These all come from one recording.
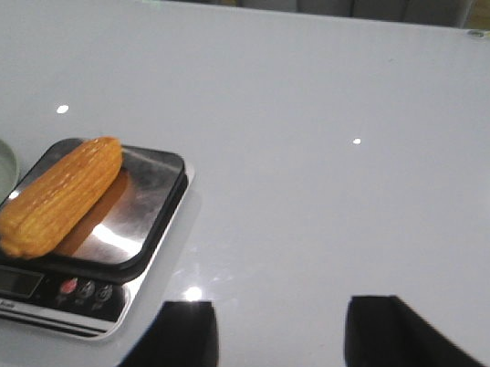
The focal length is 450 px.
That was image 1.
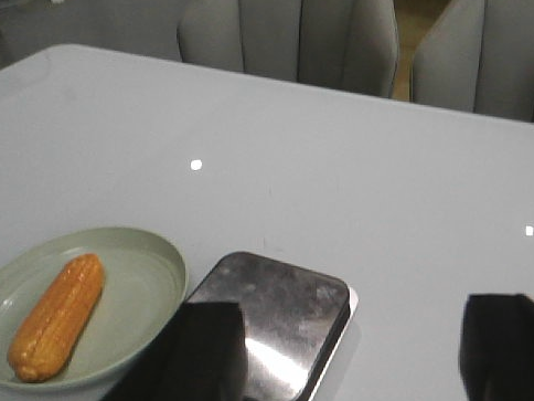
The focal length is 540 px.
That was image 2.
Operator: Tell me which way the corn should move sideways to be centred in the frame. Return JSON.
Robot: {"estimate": "right"}
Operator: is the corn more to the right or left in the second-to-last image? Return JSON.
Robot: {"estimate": "left"}
